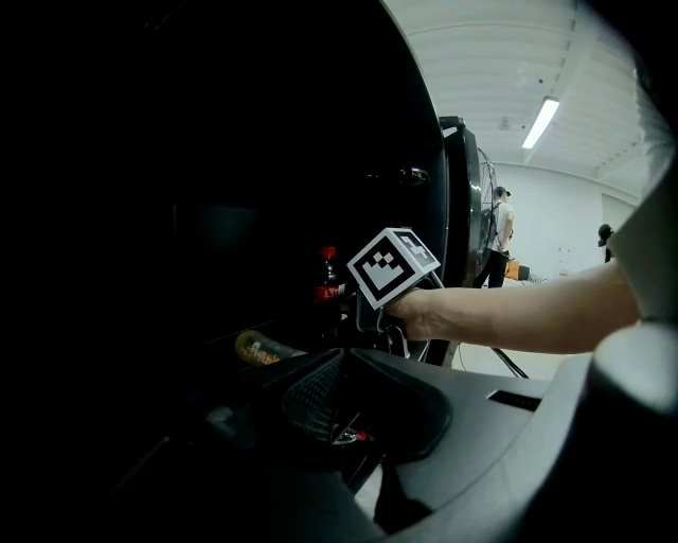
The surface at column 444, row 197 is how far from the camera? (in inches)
8.1
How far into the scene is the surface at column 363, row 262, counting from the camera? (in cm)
18.0
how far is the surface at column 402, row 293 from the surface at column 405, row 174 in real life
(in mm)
163
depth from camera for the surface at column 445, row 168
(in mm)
194
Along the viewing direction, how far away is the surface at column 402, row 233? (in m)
0.174
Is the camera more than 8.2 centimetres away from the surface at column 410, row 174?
Yes
